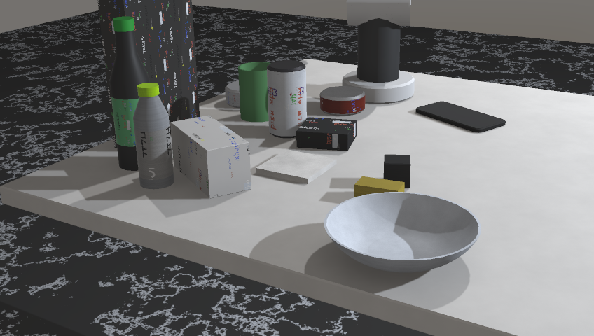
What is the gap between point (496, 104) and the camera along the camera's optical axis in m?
1.487

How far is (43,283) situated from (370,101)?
4.645ft

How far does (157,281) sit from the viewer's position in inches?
96.28

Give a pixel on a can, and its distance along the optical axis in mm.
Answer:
(286, 97), 1304 mm

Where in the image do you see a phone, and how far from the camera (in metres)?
(460,116), 1.399 metres

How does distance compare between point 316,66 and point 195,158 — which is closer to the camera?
point 195,158

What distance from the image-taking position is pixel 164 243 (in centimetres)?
101.1

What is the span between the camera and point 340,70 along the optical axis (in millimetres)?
1747

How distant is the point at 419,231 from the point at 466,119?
0.459m

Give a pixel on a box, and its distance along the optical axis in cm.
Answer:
(326,134), 126.9 cm

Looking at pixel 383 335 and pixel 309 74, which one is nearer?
pixel 309 74

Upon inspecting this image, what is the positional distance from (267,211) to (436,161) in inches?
12.26

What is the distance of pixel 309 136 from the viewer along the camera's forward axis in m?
1.279

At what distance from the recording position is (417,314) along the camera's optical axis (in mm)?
833

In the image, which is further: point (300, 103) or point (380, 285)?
point (300, 103)

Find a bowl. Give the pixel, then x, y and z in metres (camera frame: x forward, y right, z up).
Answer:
(402, 230), at (0.988, 0.133, -0.079)

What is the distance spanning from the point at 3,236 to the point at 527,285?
229.2 cm

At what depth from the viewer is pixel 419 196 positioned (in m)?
1.002

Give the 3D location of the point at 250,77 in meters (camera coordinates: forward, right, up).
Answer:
(1.389, -0.083, 0.162)

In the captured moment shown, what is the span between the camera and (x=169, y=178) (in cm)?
114.8

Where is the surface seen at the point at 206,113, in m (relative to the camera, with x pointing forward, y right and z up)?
(1.477, -0.170, 0.104)
